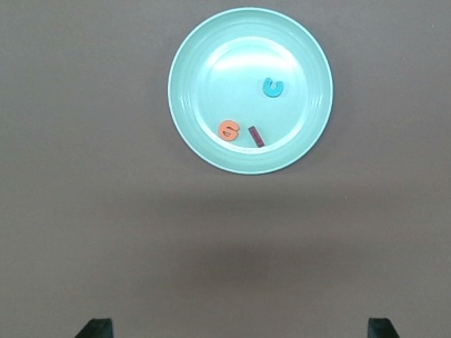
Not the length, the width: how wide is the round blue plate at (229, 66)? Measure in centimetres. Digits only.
19.7

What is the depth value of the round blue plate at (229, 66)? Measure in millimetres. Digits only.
529

